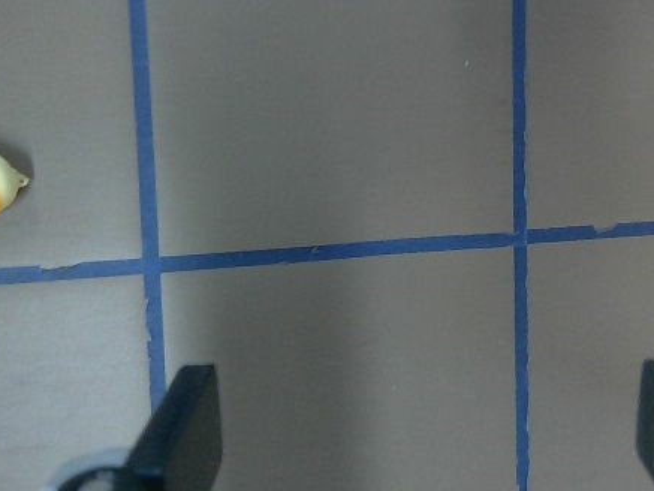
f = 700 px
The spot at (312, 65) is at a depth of 0.44 m.
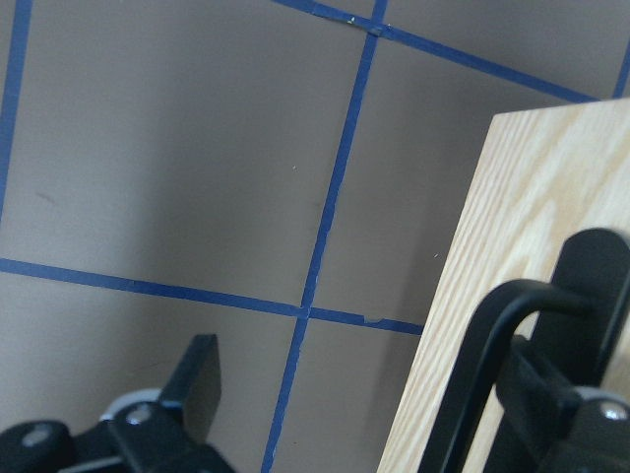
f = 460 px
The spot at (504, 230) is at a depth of 0.23 m.
